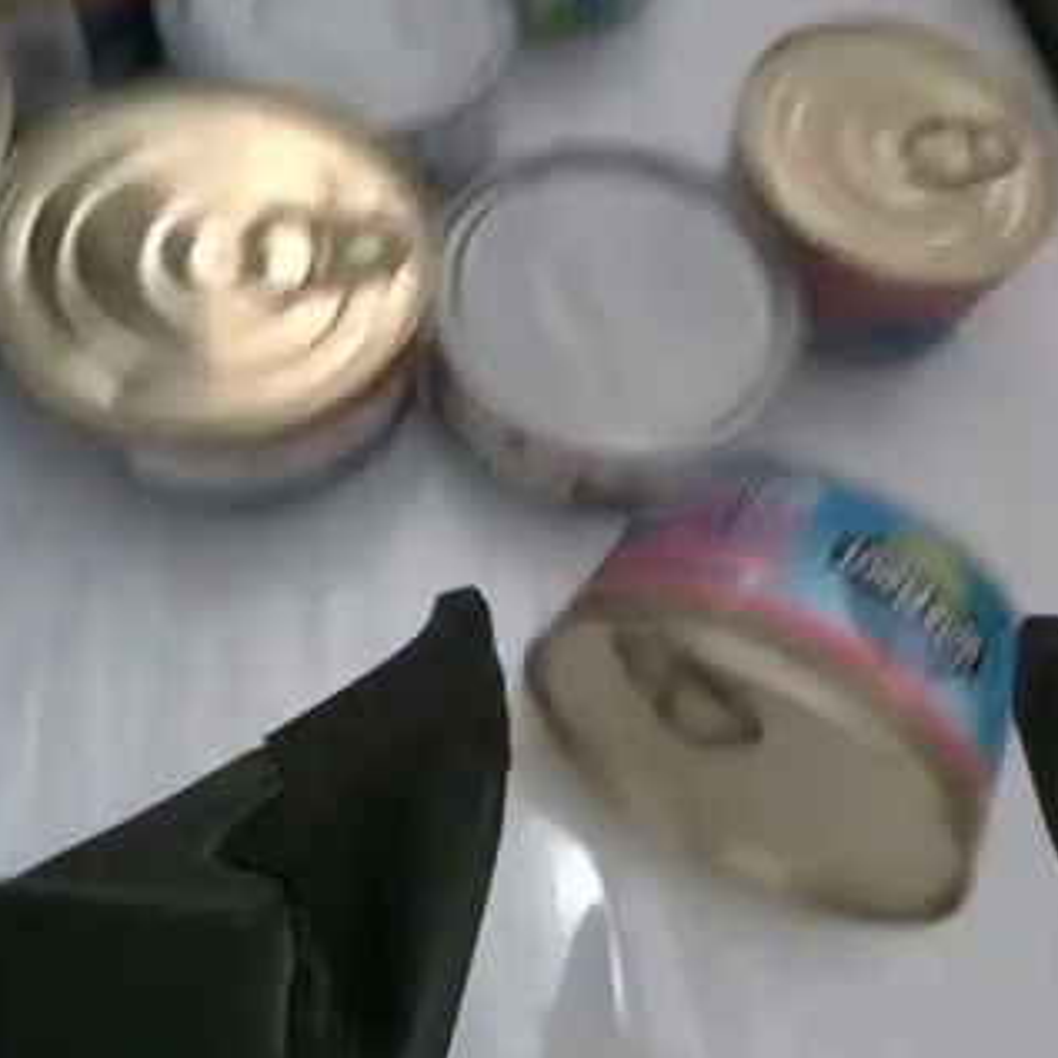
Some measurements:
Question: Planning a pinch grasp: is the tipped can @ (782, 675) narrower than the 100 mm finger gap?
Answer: yes

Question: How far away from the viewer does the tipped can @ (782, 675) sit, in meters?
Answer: 0.163 m

